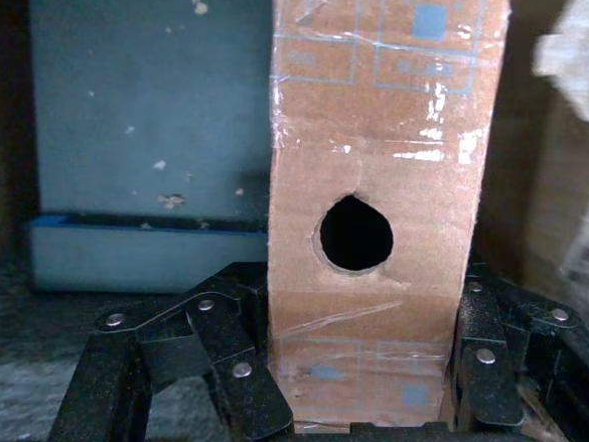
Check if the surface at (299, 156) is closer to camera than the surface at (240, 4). yes
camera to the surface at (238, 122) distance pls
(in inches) The surface at (238, 122) lies at roughly 9.9 inches from the camera.
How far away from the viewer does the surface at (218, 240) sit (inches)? The surface at (218, 240) lies at roughly 10.1 inches from the camera.
